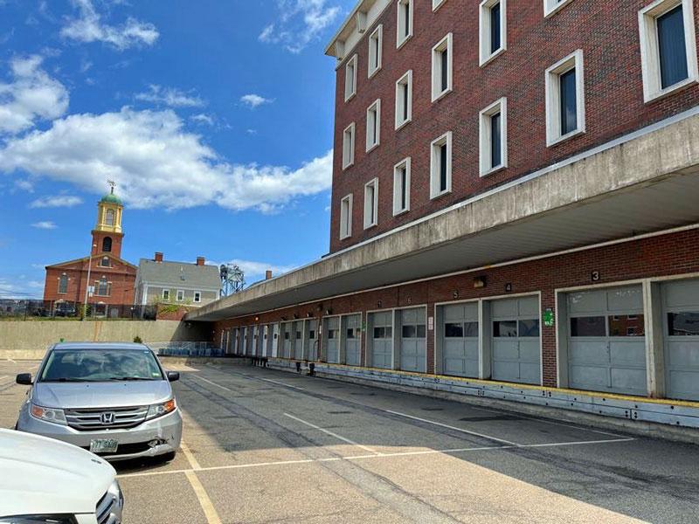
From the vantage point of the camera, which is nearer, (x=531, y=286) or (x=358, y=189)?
(x=531, y=286)

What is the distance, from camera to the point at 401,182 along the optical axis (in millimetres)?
23688

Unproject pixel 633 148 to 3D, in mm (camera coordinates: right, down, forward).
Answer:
(4445, -1774, 8422)

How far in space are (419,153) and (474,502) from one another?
17.6 meters

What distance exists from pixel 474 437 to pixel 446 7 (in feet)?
56.9

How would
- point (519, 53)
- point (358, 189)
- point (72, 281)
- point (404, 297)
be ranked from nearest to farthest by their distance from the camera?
point (519, 53) < point (404, 297) < point (358, 189) < point (72, 281)

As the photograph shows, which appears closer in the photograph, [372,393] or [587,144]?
[587,144]

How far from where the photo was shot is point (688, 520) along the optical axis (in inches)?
208

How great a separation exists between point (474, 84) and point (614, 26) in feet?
19.1

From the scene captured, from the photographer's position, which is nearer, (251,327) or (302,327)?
(302,327)

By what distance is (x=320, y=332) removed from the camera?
3002cm

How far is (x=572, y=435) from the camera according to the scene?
10.5 metres

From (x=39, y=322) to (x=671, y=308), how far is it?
178 ft

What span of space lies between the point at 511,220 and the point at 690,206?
3.11 m

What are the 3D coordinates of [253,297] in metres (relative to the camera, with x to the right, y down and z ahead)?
(-5.57, 2.06, 31.25)

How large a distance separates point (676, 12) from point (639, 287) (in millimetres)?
6325

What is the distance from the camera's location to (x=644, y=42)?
12.5m

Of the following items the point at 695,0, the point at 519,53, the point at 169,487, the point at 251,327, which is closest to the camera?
the point at 169,487

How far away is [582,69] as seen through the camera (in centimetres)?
1407

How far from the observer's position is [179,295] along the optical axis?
7994cm

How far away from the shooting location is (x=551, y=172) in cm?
1002

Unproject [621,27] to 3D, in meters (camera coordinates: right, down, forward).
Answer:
(6.65, -5.73, 13.12)

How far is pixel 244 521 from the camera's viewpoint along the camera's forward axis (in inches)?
201
